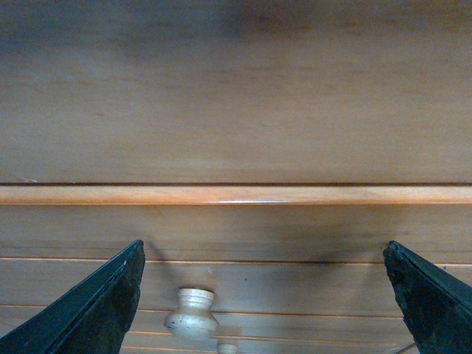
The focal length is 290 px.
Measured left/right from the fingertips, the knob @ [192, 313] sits 2.6 centimeters to the left.
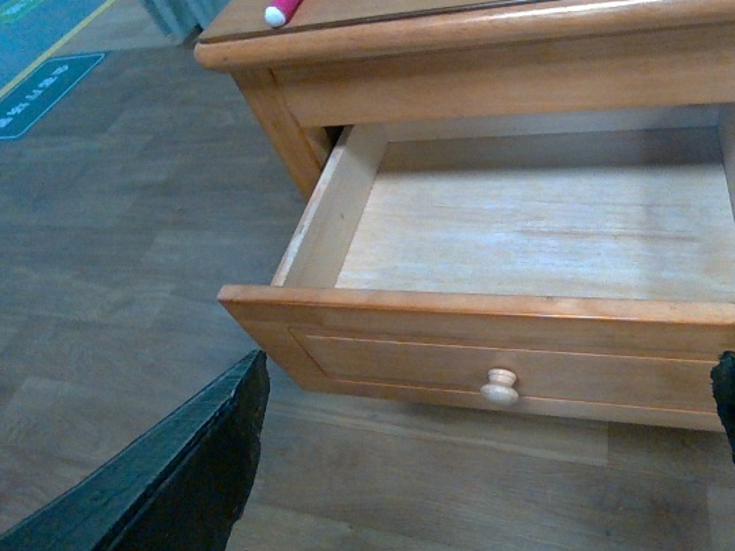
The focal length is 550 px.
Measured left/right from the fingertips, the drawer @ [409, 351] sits 2.6 centimeters to the left.
